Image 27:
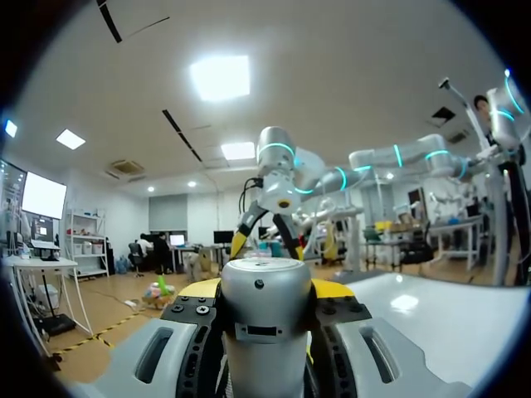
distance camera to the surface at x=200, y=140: 2.73 m
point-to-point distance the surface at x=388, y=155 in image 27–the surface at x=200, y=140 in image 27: 2.85 m
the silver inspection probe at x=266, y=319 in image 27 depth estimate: 0.07 m
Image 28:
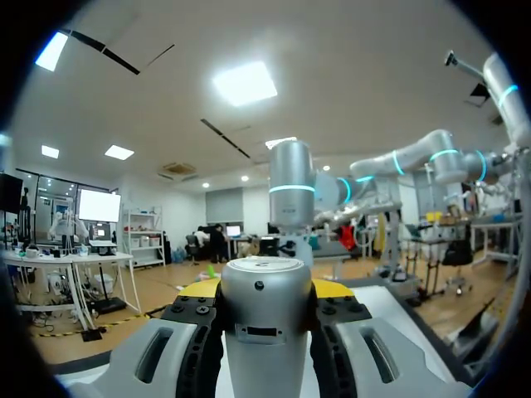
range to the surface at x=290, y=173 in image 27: 0.42 m
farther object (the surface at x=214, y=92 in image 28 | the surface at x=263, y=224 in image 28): the surface at x=263, y=224 in image 28
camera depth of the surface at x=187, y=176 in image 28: 4.64 m
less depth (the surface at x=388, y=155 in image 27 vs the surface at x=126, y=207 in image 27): the surface at x=388, y=155 in image 27
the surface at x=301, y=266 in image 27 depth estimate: 0.09 m
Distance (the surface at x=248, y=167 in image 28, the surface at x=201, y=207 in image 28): 2.60 m
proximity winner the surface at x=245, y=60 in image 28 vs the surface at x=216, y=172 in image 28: the surface at x=245, y=60 in image 28
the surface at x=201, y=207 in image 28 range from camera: 5.81 m
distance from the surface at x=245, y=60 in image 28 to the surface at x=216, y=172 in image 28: 3.47 m
